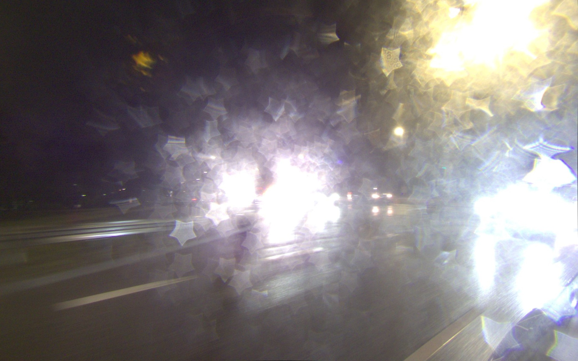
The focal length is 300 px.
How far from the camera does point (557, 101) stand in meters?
46.1

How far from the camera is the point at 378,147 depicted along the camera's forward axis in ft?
167

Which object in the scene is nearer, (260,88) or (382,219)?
(260,88)

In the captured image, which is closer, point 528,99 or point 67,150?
point 528,99

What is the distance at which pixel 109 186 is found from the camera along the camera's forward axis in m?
77.0

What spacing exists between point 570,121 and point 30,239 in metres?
61.9

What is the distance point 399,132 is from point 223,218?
39.2 metres

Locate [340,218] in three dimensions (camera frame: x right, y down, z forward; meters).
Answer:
(2.16, 1.57, 11.62)

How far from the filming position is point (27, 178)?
5414cm

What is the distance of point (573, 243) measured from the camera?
709 cm

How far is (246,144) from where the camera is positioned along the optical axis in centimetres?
1638

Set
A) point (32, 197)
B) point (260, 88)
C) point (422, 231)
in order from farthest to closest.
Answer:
point (32, 197) → point (422, 231) → point (260, 88)

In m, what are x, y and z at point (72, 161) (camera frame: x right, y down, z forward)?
(-37.37, -2.72, 52.53)

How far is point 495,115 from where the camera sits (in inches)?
1564

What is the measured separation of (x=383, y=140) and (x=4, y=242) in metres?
46.4

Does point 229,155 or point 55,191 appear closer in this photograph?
point 229,155

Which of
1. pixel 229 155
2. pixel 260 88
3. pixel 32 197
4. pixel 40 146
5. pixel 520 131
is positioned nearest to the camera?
pixel 260 88

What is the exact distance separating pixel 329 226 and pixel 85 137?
232 feet

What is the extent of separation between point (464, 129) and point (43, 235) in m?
46.1

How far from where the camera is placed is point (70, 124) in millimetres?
76562

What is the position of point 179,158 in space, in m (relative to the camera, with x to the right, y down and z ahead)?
(-26.44, -4.50, 74.93)

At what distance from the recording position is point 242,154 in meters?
16.6

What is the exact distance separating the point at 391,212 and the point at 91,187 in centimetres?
5675
